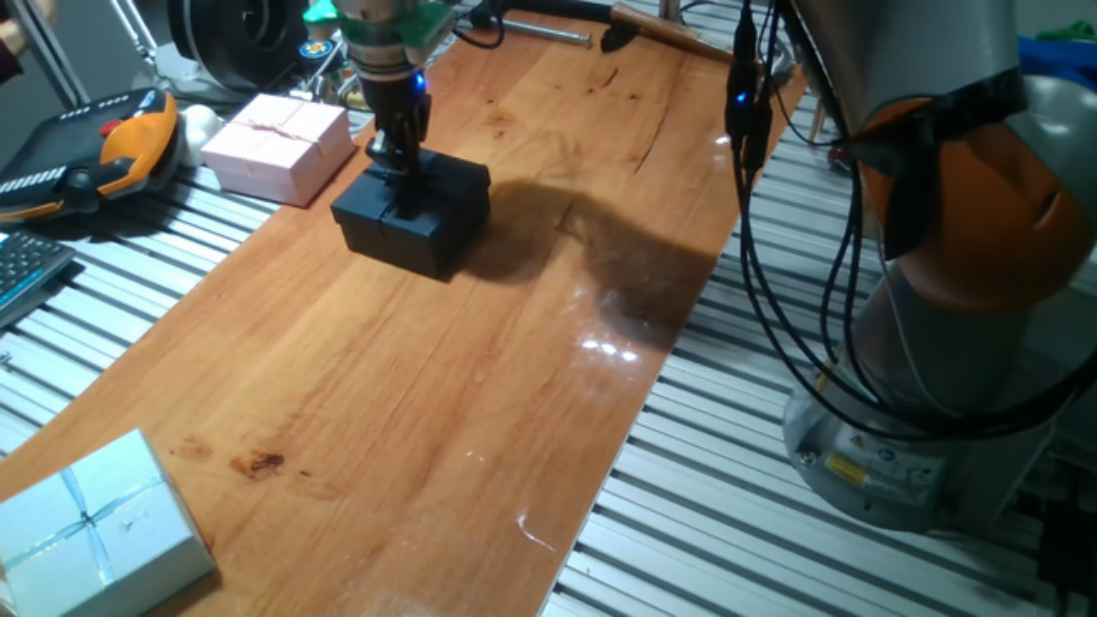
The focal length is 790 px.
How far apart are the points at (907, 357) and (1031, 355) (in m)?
0.099
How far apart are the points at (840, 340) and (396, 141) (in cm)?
55.3
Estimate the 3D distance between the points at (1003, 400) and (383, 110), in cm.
69.1
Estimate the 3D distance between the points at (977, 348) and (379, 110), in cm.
65.9
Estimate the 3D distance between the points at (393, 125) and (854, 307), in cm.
54.9
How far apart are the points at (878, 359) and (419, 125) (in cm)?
59.7
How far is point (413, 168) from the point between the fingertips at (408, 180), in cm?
1.7
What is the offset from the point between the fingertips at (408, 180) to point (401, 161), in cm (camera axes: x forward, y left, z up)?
-5.3, -0.1, 1.5
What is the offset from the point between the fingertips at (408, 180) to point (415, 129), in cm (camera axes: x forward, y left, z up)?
-5.8, -1.9, 5.4
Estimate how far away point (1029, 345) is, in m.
0.651
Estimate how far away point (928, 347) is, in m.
0.660
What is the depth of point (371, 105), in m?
0.907
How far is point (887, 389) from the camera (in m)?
0.676
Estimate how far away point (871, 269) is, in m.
0.717
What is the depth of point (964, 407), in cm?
65.6
